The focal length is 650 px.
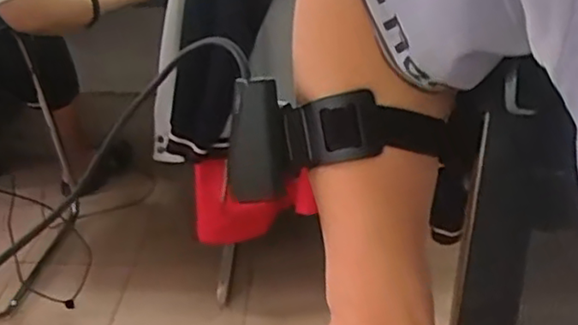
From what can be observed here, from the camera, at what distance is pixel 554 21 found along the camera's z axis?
0.220 m

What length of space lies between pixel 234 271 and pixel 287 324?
171mm

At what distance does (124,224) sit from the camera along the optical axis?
185.1 cm

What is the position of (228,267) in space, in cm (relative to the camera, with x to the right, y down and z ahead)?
(-13.8, 23.7, 146.1)

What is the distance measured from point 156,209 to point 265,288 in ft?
1.821

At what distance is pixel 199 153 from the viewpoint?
122.8cm

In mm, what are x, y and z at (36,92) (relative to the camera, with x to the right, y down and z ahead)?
(-605, -167, 1548)

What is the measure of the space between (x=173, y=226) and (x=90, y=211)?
0.243m

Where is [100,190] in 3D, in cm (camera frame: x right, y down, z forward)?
(-57.5, 8.5, 196.7)

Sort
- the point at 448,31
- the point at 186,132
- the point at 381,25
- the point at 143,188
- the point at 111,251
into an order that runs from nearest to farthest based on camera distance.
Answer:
the point at 448,31, the point at 381,25, the point at 186,132, the point at 111,251, the point at 143,188

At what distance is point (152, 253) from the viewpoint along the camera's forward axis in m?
1.788

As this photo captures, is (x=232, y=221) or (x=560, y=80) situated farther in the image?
(x=232, y=221)

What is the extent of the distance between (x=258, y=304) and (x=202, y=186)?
368mm

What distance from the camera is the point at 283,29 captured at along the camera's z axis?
1.173 metres

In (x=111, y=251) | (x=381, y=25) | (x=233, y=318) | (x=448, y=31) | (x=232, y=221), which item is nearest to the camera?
(x=448, y=31)

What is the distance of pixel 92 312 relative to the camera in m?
1.481

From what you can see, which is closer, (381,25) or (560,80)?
(560,80)

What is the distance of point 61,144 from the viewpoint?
1.822 meters

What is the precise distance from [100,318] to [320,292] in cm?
52.2

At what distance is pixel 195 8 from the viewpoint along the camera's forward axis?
1.206 metres

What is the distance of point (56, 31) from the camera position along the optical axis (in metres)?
1.378

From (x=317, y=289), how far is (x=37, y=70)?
831 millimetres

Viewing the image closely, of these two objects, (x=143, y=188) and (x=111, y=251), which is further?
(x=143, y=188)
